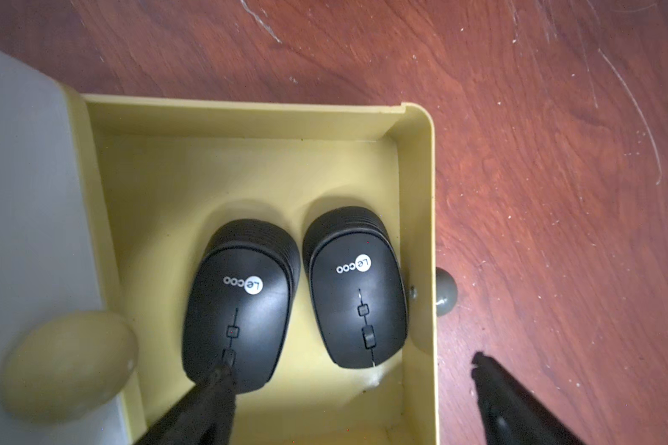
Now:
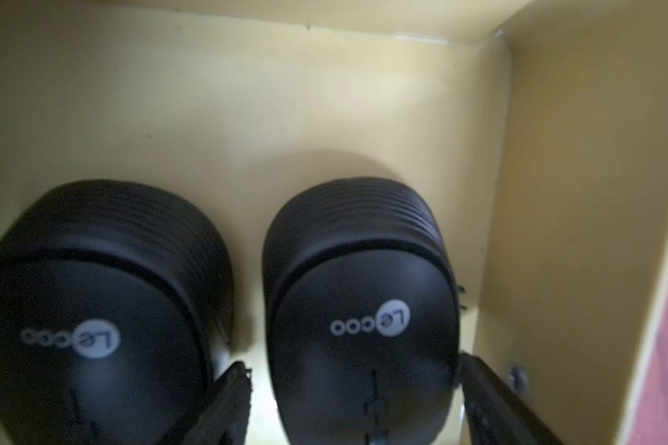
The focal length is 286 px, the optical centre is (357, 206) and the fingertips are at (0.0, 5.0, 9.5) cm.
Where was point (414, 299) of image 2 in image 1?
[371, 253]
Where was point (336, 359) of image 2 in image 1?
[337, 286]
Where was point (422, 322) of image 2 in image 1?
[376, 264]
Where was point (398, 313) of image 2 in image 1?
[365, 260]
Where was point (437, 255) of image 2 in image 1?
[378, 233]
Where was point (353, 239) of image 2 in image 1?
[340, 228]
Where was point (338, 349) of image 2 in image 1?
[341, 281]
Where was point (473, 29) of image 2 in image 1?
[376, 135]
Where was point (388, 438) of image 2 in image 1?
[373, 330]
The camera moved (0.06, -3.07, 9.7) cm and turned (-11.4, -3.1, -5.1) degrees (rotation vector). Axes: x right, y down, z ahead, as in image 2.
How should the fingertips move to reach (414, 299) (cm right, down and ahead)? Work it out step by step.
In image 1: (371, 253)
Lens distortion: small
With the camera's turn undone = (371, 253) rotated by (11.4, 3.1, 5.1) degrees = (385, 198)
Disparity in y = 198 - 299 = -101 px
Pixels from centre = 198 - 206 = -8 px
Depth = (focal length * move down - pixels from centre * move ahead) / disparity = (286 * (-3.07) - (-8) * 9.7) / (-101) = (-878.02 - (-77.6)) / (-101) = -800.42 / (-101) = 7.9 cm
Right of the camera ~ 1.6 cm
Down from the camera ~ 2.4 cm
From the fingertips = (right, down, depth) - fingertips = (1.6, 2.4, 7.9) - (0.0, 5.0, 9.5) = (1.6, -2.6, -1.6) cm
Is that point where the fingertips would close? no
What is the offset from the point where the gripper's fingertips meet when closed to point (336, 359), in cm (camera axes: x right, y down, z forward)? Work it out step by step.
In image 1: (337, 286)
Lens distortion: small
With the camera's turn undone = (337, 286) rotated by (11.4, 3.1, 5.1) degrees = (349, 226)
Disparity in y = 226 - 359 = -133 px
Pixels from centre = 226 - 206 = 20 px
Depth = (focal length * move down - pixels from centre * move ahead) / disparity = (286 * (-3.07) - 20 * 9.7) / (-133) = (-878.02 - 194) / (-133) = -1072.02 / (-133) = 8.1 cm
Right of the camera ~ -0.6 cm
Down from the camera ~ 4.0 cm
From the fingertips = (right, down, depth) - fingertips = (-0.6, 4.0, 8.1) - (0.0, 5.0, 9.5) = (-0.6, -1.0, -1.4) cm
Is that point where the fingertips would close? maybe
